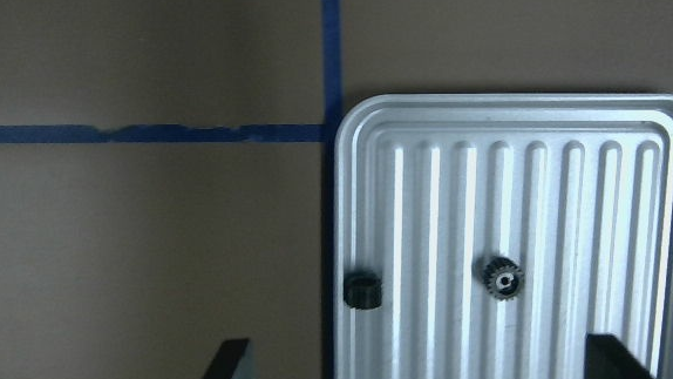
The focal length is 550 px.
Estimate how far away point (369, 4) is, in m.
0.29
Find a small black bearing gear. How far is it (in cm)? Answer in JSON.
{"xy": [502, 276], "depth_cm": 29.9}
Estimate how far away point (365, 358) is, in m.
0.32
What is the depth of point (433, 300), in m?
0.31
